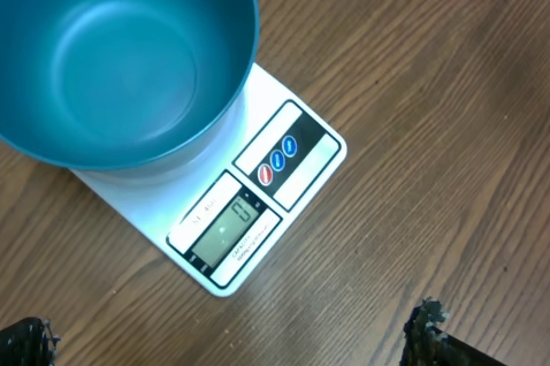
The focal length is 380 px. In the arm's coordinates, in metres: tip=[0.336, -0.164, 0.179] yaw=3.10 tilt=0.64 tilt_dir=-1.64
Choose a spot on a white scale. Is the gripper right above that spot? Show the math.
White scale: pixel (215, 199)
Spot straight below the gripper: (225, 300)
Gap right in the picture ≈ -0.008 m
Gap up in the picture ≈ 0.072 m
Picture right, in the arm's axes = (cos(yaw), sin(yaw)) = (cos(3.10), sin(3.10)) = (-0.999, 0.042)
Picture up, in the arm's axes = (-sin(yaw), cos(yaw)) = (-0.042, -0.999)
Move = gap right × picture right + gap up × picture up = -0.008 × (-0.999, 0.042) + 0.072 × (-0.042, -0.999) = (0.005, -0.072) m
Target = tip + move = (0.336, -0.164) + (0.005, -0.072) = (0.341, -0.236) m
Length of the move = √(0.005² + (-0.072)²) = 0.072 m
Lined up (within 0.02 m)? 0.072 ≥ 0.02, so no
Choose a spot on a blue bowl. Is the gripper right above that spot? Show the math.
Blue bowl: pixel (98, 79)
Spot straight below the gripper: (225, 300)
Gap right in the picture ≈ -0.091 m
Gap up in the picture ≈ 0.151 m
Picture right, in the arm's axes = (cos(yaw), sin(yaw)) = (cos(3.10), sin(3.10)) = (-0.999, 0.042)
Picture up, in the arm's axes = (-sin(yaw), cos(yaw)) = (-0.042, -0.999)
Move = gap right × picture right + gap up × picture up = -0.091 × (-0.999, 0.042) + 0.151 × (-0.042, -0.999) = (0.085, -0.155) m
Target = tip + move = (0.336, -0.164) + (0.085, -0.155) = (0.421, -0.319) m
Length of the move = √(0.085² + (-0.155)²) = 0.177 m
Lined up (within 0.02 m)? 0.177 ≥ 0.02, so no
